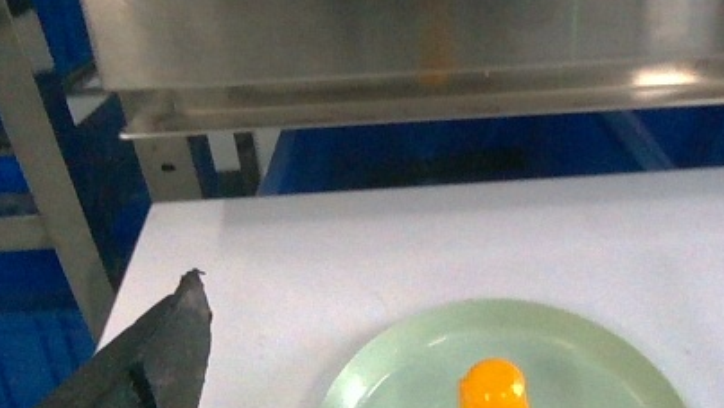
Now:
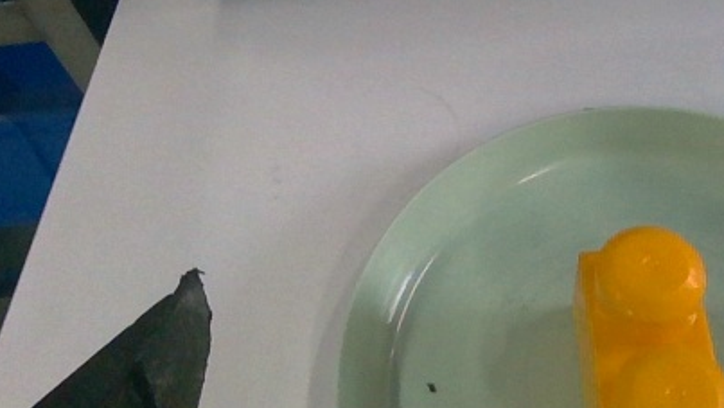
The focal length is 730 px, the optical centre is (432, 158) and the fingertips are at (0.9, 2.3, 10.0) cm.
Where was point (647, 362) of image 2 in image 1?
out of view
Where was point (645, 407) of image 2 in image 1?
out of view
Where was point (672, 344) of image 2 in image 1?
out of view
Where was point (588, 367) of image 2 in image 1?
out of view
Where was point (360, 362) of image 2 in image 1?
out of view
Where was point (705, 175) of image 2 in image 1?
[541, 342]
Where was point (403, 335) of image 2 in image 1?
out of view
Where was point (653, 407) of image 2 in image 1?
out of view
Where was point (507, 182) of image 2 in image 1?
[418, 345]
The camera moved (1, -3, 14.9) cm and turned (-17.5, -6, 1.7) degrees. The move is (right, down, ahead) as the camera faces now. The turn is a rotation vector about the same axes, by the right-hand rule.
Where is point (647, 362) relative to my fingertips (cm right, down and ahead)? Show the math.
In image 1: out of view, so can't triangulate
Depth by eye ≈ 16.3 cm
Right of the camera = (x − centre x) × depth / focal length = (647 − 432) × 16.3 / 730 = 4.8 cm
Down from the camera = (y − centre y) × depth / focal length = (362 − 158) × 16.3 / 730 = 4.6 cm
From the fingertips = (right, down, depth) − fingertips = (4.8, 4.6, 16.3) − (0.9, 2.3, 10.0) = (3.9, 2.3, 6.3) cm
Would the fingertips close on that exact spot? no
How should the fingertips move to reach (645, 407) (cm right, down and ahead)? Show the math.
In image 1: out of view, so can't triangulate
Depth by eye ≈ 15.8 cm
Right of the camera = (x − centre x) × depth / focal length = (645 − 432) × 15.8 / 730 = 4.6 cm
Down from the camera = (y − centre y) × depth / focal length = (407 − 158) × 15.8 / 730 = 5.4 cm
From the fingertips = (right, down, depth) − fingertips = (4.6, 5.4, 15.8) − (0.9, 2.3, 10.0) = (3.7, 3.1, 5.8) cm
Would the fingertips close on that exact spot? no
